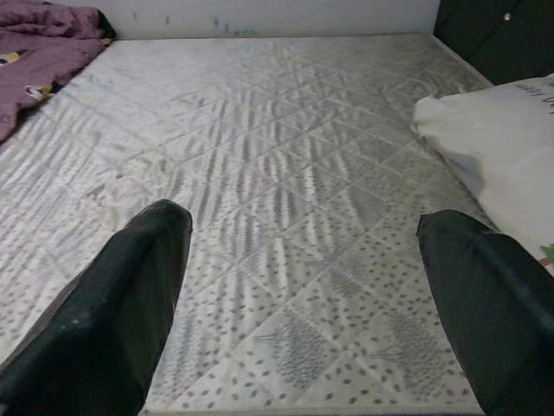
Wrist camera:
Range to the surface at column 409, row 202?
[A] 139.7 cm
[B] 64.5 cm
[B]
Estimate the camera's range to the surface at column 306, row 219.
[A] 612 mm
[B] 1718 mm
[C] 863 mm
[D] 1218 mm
[A]
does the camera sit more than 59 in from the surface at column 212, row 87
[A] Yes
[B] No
[B]
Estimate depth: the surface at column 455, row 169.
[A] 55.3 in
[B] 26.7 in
[B]
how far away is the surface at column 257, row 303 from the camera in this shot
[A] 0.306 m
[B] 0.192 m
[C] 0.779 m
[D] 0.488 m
[D]
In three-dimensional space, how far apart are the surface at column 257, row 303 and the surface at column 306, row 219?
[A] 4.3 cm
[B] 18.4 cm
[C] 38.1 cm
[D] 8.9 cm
[B]
